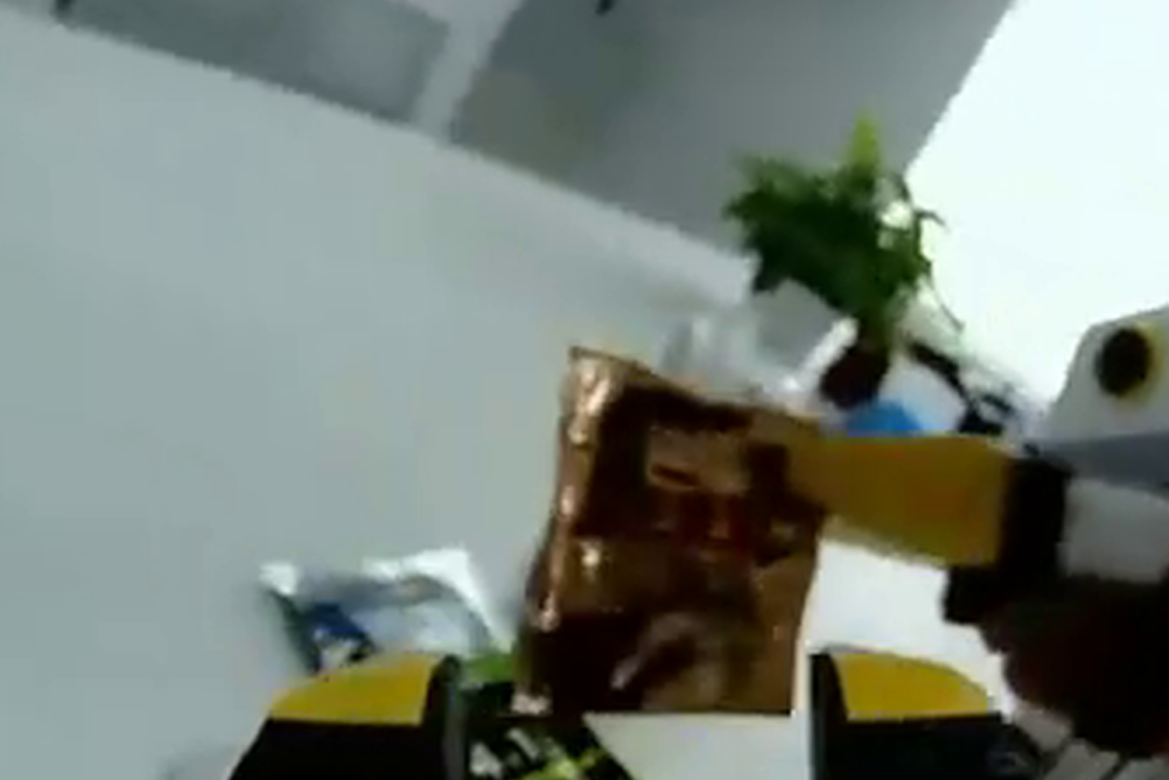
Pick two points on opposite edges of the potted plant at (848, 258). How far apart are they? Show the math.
Actual size ~ 32.3 cm
Edge pixels: (783, 158), (898, 334)
Apparent size = sqrt((898 - 783)**2 + (334 - 158)**2) = 210 px
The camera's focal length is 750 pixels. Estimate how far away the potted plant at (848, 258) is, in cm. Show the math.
Depth = focal length * actual size / apparent size = 750 * 32.3 / 210 = 115.4 cm
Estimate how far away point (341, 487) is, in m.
0.37
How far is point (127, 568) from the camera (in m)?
0.25
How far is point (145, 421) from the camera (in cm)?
32.1
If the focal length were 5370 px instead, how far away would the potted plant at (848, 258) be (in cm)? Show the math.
Depth = focal length * actual size / apparent size = 5370 * 32.3 / 210 = 826.0 cm
